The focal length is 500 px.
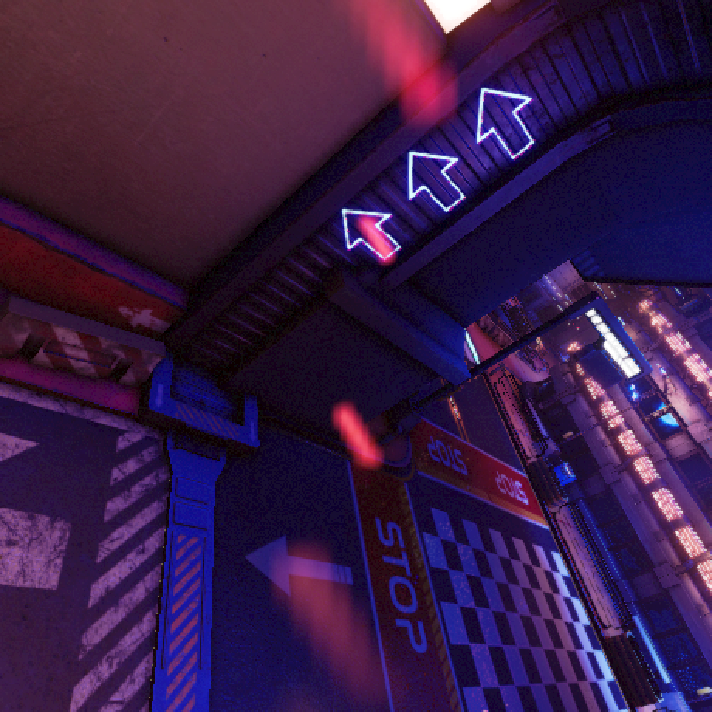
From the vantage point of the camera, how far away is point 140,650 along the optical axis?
23.5 feet

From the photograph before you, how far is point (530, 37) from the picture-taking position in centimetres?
635

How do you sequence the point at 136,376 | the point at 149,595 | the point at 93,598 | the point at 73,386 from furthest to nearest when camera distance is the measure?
the point at 136,376 → the point at 73,386 → the point at 149,595 → the point at 93,598

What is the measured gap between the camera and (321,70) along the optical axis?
276 inches

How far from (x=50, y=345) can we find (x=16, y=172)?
8.64 ft

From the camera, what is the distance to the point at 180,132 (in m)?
7.34

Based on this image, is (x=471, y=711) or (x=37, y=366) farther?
(x=471, y=711)

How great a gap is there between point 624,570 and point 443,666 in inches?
670

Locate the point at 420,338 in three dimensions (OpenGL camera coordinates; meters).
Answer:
(1.36, 0.41, -10.29)

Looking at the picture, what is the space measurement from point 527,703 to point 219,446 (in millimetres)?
11125

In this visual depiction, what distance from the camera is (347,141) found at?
26.1ft

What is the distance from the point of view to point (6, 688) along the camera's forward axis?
5930 millimetres

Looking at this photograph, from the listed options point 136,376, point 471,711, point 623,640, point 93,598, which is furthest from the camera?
point 623,640

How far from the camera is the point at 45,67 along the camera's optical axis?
6.29 metres

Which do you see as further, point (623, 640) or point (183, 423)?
point (623, 640)

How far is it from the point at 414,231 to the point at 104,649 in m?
7.78

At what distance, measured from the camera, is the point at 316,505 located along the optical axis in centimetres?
1154

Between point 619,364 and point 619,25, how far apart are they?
12.0m

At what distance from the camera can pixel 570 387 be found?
29.2m

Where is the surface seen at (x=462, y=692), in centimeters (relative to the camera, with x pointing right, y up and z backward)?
(248, -773, -1196)

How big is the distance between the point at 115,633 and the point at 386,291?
680cm

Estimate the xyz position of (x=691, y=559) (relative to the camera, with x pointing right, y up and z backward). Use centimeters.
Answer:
(1461, -876, -2181)
